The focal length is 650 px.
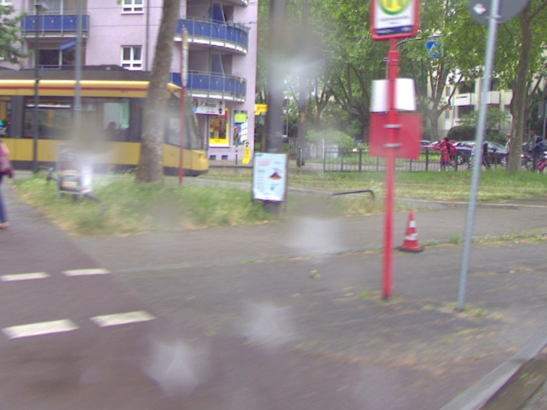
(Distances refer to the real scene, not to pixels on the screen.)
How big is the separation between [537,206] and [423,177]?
8353mm

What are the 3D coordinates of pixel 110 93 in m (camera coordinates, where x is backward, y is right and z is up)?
(-18.48, -4.77, 3.14)

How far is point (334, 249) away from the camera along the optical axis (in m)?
9.02

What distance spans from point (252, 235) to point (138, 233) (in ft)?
5.61

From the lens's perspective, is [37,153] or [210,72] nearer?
[37,153]

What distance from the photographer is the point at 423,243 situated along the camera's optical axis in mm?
9933

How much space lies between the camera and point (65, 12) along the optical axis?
106 feet

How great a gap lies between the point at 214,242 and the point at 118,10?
25183 mm

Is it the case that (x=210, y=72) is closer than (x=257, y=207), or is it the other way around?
(x=257, y=207)

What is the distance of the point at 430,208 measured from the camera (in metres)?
14.9

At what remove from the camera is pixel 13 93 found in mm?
18560

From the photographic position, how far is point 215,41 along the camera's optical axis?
33.9 meters

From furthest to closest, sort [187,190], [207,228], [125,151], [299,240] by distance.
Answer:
[125,151]
[187,190]
[207,228]
[299,240]

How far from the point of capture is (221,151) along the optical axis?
120 feet

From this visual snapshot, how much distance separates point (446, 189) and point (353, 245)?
34.7ft

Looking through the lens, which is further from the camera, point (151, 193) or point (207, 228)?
point (151, 193)

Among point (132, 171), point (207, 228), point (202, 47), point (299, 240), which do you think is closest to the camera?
point (299, 240)

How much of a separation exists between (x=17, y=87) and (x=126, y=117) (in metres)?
3.58

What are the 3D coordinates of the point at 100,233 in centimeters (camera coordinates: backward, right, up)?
(-956, -258, -43)

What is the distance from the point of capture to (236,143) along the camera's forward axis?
37851 mm

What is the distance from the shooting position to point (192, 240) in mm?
9195

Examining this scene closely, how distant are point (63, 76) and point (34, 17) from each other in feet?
47.8

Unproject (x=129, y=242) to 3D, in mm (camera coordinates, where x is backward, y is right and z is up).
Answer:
(-8892, -2001, -513)
